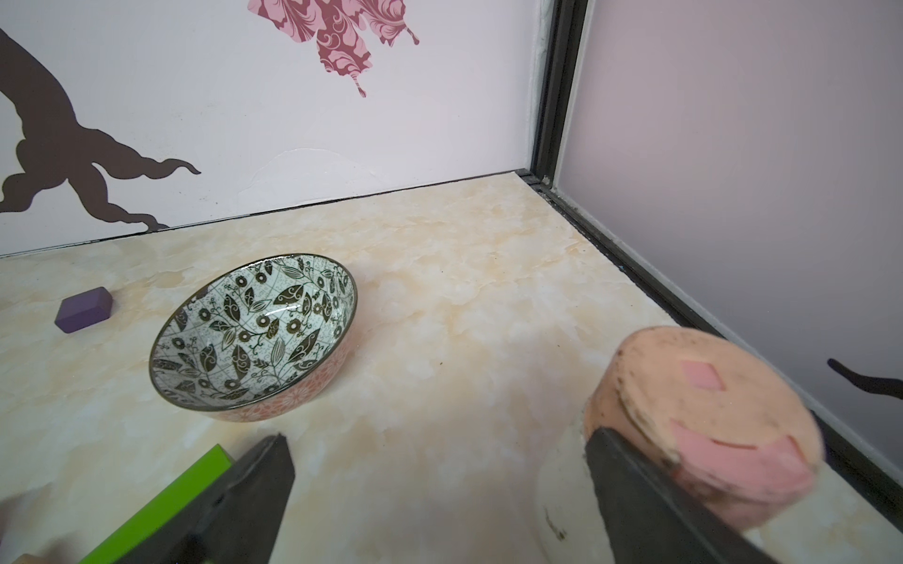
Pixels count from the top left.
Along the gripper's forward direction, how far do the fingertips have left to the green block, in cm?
4.1cm from the fingertips.

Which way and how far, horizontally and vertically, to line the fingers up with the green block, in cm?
About 11.8cm left and 6.9cm down.

